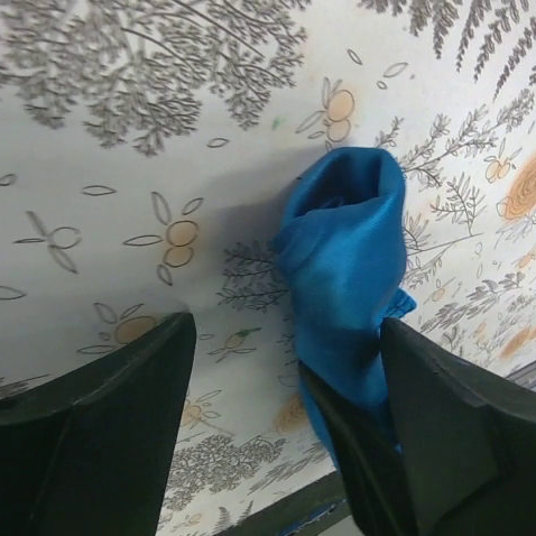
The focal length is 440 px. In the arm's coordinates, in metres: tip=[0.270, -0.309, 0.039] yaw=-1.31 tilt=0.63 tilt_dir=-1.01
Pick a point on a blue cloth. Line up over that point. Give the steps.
Blue cloth: at (339, 247)
Going straight down, the gripper lands at: (254, 293)
Offset right in the picture ~ 0.014 m
Offset up in the picture ~ 0.033 m
Picture right, in the arm's axes = (cos(yaw), sin(yaw)) = (cos(-1.31), sin(-1.31)) = (0.258, -0.966)
Picture up, in the arm's axes = (-sin(yaw), cos(yaw)) = (0.966, 0.258)
Move = offset right * picture right + offset up * picture up = 0.014 * (0.258, -0.966) + 0.033 * (0.966, 0.258) = (0.035, -0.005) m
Target = tip + move = (0.270, -0.309) + (0.035, -0.005) = (0.305, -0.314) m
Distance to move = sqrt(0.035**2 + (-0.005)**2) = 0.035 m
Lined up before moving (within 0.02 m)? 0.035 >= 0.02, so no
